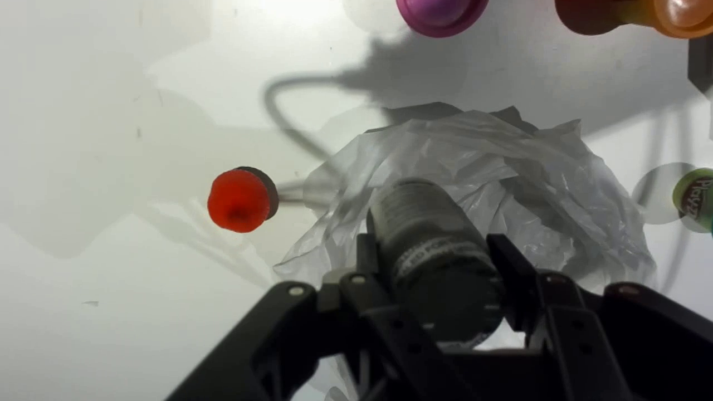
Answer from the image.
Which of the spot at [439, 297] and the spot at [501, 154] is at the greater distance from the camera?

spot at [501, 154]

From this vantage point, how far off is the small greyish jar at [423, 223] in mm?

155

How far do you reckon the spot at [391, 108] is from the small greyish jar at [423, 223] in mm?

162

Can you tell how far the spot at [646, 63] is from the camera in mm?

280

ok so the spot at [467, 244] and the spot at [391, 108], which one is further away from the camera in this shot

spot at [391, 108]

